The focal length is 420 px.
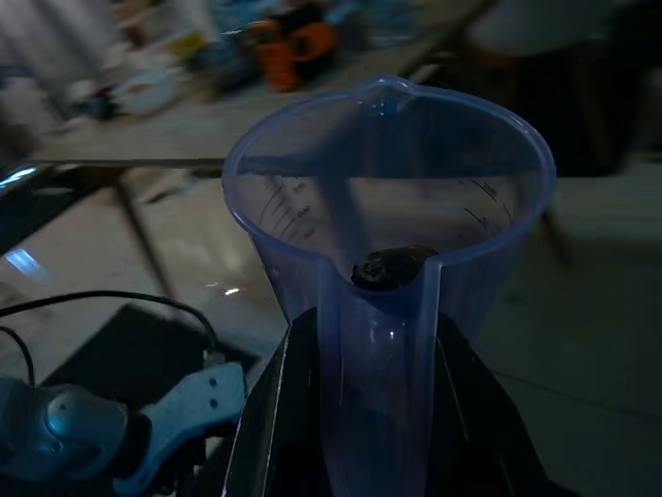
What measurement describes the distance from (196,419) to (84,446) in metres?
0.07

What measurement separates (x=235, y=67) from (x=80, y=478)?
75.8 cm

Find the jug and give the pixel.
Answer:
(388, 258)

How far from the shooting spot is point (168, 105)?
0.97 metres

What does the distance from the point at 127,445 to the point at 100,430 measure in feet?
0.07

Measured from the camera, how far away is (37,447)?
0.28 meters

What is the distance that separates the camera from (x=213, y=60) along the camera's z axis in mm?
854

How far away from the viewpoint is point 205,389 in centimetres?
32.4

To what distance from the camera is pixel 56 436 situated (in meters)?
0.28

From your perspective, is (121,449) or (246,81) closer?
(121,449)

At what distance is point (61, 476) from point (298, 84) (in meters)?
0.61

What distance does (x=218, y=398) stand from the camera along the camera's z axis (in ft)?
1.05

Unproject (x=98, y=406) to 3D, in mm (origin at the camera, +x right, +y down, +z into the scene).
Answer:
(-168, 117, 303)

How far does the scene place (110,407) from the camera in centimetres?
31.0

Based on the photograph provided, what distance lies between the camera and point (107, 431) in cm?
30.0

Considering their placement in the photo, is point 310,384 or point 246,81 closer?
point 310,384

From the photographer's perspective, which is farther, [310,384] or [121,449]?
[121,449]

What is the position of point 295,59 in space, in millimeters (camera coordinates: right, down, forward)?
(-56, -303, 681)
